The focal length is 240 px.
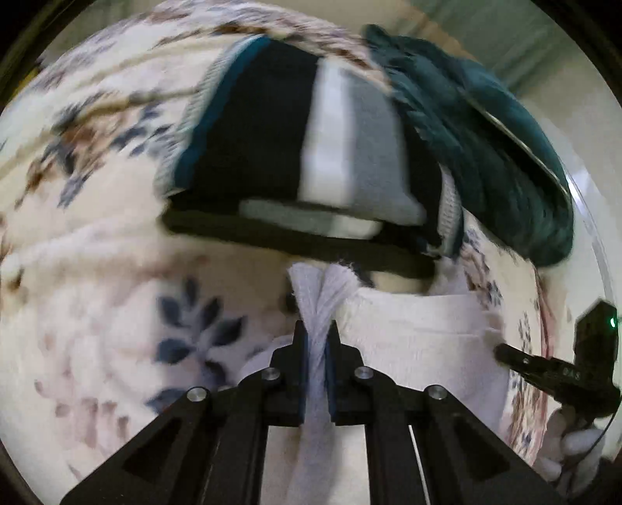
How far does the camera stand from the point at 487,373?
0.203 metres

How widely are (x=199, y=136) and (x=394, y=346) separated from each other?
0.209m

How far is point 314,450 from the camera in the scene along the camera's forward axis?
0.413 ft

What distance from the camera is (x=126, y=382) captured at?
102 millimetres

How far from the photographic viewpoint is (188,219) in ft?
0.500

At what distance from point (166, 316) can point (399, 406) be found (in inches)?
5.61

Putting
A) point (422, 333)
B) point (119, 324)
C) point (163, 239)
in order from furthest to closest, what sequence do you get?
point (422, 333), point (163, 239), point (119, 324)

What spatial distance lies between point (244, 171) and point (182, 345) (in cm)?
11.6

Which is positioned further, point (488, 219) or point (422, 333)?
point (488, 219)

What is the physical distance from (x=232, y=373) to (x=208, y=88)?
20.1cm

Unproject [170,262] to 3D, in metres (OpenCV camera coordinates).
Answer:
(-0.100, 0.000, 0.145)

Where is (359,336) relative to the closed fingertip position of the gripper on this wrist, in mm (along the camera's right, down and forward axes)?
(33, 20, 38)

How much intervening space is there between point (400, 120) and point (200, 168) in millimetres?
197

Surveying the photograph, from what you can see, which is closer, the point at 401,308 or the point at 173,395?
the point at 173,395

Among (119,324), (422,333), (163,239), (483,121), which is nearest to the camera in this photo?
(119,324)

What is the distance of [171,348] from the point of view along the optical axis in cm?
12.6

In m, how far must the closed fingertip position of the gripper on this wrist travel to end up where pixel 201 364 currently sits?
0.078

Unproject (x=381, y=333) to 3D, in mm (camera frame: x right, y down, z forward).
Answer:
(52, 55, 177)

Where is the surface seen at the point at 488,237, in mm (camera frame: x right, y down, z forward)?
(338, -49, 372)

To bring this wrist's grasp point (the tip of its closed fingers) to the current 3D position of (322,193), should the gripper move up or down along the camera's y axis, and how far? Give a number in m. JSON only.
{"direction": "up", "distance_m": 0.078}

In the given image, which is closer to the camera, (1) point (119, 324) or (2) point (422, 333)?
(1) point (119, 324)

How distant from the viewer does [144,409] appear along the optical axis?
10.1 cm

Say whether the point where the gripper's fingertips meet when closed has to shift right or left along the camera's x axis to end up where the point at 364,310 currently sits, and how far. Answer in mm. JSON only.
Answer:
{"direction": "right", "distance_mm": 39}

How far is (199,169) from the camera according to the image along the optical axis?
127mm

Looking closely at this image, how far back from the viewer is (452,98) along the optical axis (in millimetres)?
361

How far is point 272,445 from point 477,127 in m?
0.567

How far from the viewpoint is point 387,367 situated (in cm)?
16.6
